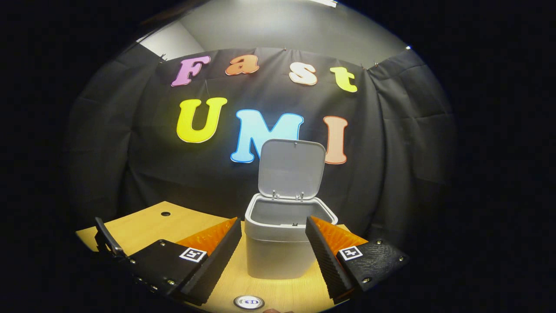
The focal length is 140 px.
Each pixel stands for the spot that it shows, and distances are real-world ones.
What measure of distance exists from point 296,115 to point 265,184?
0.462 m

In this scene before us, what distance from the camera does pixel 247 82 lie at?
663 millimetres

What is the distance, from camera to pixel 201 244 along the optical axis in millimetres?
76

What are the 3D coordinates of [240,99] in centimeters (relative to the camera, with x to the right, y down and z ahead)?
(-18.9, -36.6, 65.9)

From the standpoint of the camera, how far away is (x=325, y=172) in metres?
0.703

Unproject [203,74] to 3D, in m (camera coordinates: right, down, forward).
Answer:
(-0.458, -0.610, 0.623)

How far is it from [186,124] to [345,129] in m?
0.901

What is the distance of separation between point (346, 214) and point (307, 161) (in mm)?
610

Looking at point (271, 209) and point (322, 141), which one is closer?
point (271, 209)

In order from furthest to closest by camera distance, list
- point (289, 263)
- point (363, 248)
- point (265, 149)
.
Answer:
point (265, 149) > point (289, 263) > point (363, 248)

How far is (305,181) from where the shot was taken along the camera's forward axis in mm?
402

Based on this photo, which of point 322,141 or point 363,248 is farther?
point 322,141

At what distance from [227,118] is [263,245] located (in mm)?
654

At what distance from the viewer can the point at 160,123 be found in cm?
59.7

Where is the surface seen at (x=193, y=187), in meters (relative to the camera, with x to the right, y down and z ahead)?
(-0.443, 0.169, 0.642)

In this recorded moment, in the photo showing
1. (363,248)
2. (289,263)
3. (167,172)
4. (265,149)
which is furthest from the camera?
(167,172)

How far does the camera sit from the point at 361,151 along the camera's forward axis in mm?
717

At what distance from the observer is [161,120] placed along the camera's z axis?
597 millimetres

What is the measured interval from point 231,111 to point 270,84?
285mm

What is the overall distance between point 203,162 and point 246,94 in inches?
18.48

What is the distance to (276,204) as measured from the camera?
0.399 meters

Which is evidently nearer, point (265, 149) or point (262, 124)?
point (265, 149)

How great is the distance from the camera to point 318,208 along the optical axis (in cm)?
37.3
